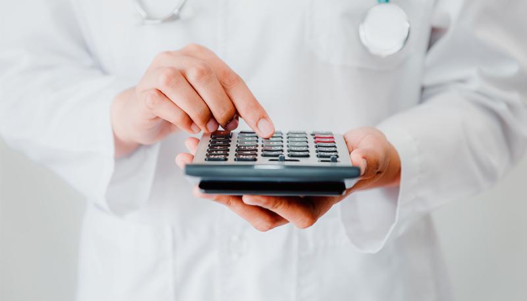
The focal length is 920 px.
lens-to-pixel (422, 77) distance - 98.2cm
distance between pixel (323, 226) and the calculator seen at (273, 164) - 22.3cm
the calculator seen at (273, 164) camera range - 72.1cm
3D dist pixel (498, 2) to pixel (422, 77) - 11.0cm
